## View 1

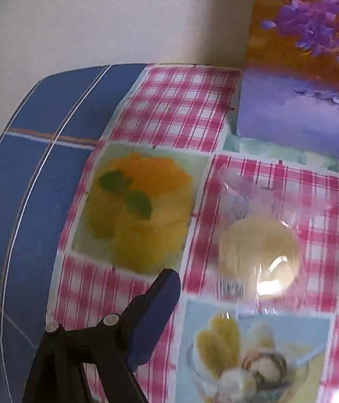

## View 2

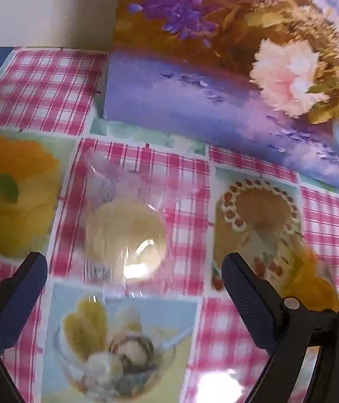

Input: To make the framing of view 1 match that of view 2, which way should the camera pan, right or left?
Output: right
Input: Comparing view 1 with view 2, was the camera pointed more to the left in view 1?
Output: yes
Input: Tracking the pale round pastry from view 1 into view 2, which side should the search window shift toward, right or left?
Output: left
